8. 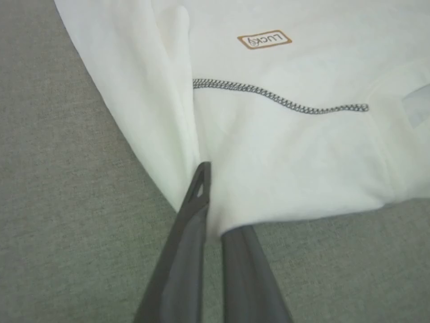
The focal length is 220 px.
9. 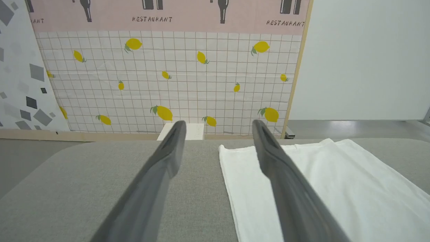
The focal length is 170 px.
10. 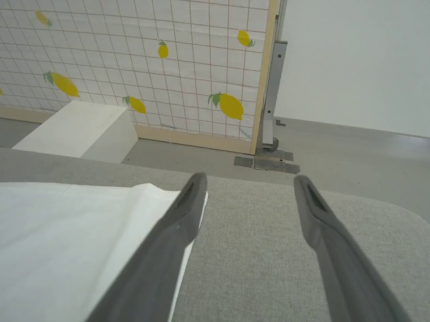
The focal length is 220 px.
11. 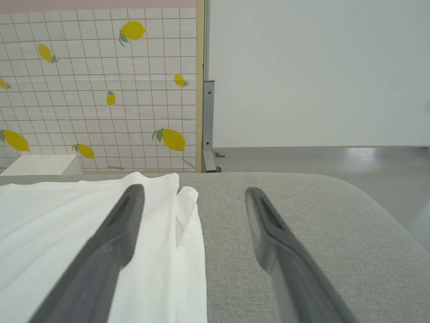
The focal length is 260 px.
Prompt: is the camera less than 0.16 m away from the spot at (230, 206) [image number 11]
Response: no

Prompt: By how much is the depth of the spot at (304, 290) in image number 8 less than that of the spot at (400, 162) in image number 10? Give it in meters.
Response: 0.687

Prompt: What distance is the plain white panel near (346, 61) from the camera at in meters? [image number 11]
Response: 1.011

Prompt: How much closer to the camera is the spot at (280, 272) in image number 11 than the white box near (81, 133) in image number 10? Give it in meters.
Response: 0.653

